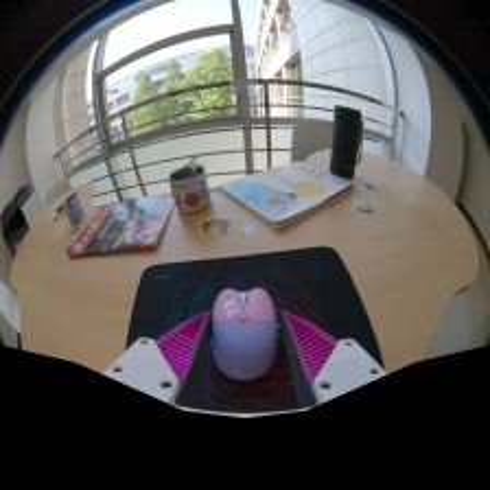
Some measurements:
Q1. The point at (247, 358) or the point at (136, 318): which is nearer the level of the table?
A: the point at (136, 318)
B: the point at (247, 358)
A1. A

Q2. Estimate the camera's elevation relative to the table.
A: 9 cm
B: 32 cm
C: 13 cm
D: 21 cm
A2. D

